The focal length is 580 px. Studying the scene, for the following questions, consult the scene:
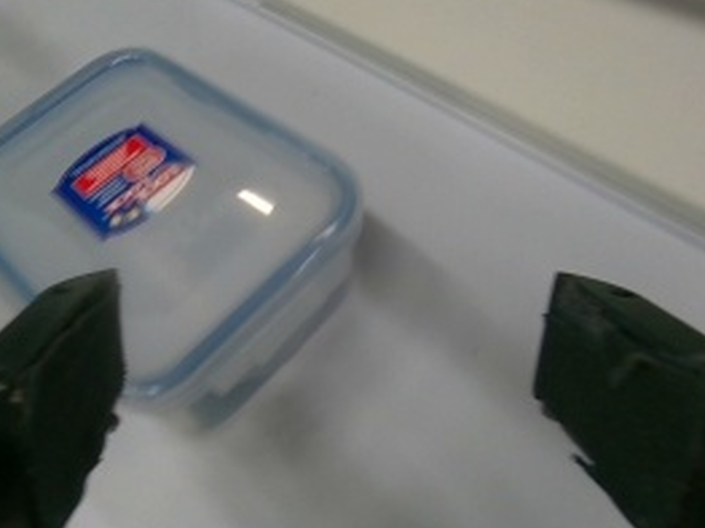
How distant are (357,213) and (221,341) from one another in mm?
51

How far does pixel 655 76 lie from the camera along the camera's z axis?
229mm

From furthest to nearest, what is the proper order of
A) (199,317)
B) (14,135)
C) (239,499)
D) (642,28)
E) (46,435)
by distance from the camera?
(642,28) > (14,135) > (239,499) > (199,317) > (46,435)

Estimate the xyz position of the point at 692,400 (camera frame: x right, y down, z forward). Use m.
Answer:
(0.039, 0.016, 0.072)

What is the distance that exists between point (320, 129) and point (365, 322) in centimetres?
9.3

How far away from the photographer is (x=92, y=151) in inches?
6.90

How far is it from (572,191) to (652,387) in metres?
0.15

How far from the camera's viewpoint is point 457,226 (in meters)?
0.21

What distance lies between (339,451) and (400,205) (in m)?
0.09

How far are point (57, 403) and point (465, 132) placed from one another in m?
0.20

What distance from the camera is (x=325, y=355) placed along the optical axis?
0.19 m

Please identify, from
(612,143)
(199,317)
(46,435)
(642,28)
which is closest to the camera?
(46,435)

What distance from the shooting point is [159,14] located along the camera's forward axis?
30.3 centimetres

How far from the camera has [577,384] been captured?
0.09 meters

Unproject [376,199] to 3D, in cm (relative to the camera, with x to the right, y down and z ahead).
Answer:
(0.8, -2.4, 22.4)

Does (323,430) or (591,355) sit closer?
(591,355)

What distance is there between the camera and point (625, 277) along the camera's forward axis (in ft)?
0.65

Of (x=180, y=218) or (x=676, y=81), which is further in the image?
(x=676, y=81)

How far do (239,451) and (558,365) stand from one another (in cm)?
10.9

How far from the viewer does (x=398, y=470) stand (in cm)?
16.8

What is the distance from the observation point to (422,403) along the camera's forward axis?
179mm

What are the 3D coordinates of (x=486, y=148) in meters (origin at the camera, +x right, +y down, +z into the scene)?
(0.050, -0.044, 0.233)

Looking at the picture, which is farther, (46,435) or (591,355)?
(591,355)
